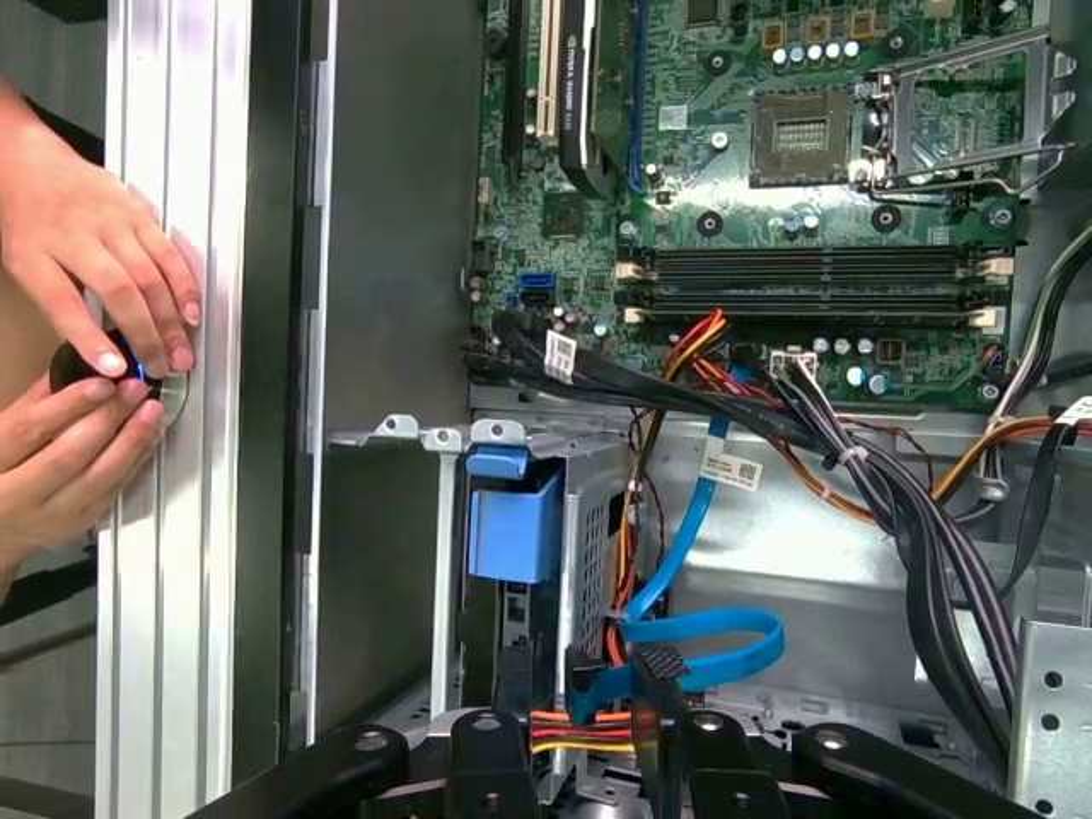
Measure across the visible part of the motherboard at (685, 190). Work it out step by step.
Real span: about 24.3 cm
Opposite edges: (478, 180), (1020, 207)
Span in pixels = sqrt((1020 - 478)^2 + (207 - 180)^2) = 543 px
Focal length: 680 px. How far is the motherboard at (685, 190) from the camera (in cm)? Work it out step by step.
Distance = focal length * real span / span in pixels = 680 * 24.3 / 543 = 30.4 cm
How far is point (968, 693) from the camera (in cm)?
18.9
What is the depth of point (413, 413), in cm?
29.6
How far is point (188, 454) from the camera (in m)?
0.447
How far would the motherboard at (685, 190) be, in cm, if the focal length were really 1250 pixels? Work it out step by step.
Distance = focal length * real span / span in pixels = 1250 * 24.3 / 543 = 55.9 cm
